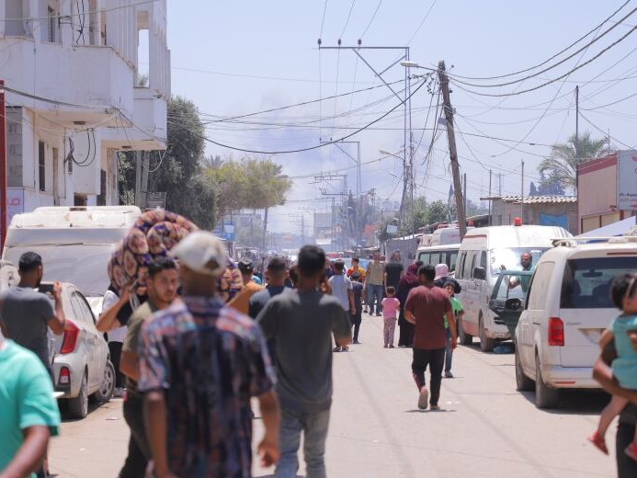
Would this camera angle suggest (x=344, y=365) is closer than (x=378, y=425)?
No

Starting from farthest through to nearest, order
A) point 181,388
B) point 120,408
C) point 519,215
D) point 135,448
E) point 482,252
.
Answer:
point 519,215, point 482,252, point 120,408, point 135,448, point 181,388

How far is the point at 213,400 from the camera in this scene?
14.2 ft

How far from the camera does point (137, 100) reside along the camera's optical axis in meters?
33.3

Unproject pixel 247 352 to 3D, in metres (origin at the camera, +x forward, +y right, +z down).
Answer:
(4.42, -0.29, 0.46)

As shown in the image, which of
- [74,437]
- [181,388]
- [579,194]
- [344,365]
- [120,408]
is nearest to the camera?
[181,388]

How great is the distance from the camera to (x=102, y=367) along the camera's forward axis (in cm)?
1373

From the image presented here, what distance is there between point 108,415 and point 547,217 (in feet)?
137

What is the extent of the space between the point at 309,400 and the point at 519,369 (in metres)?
7.90

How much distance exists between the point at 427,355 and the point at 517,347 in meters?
2.14

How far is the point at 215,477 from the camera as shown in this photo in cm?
434

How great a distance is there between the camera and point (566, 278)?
1219 cm

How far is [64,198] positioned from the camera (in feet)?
96.9

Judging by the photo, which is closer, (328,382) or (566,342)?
(328,382)

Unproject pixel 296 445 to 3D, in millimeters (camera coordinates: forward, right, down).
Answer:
(7249, -147, 1374)

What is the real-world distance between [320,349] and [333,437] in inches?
170

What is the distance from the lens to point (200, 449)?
14.2 feet

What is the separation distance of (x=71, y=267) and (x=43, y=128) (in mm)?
9779

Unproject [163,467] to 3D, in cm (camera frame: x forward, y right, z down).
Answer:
(429, -61, 90)

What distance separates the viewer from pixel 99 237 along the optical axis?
1820cm

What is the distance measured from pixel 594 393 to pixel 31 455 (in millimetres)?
11281

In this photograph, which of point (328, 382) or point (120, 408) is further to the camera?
point (120, 408)

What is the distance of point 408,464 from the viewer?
9.58 metres
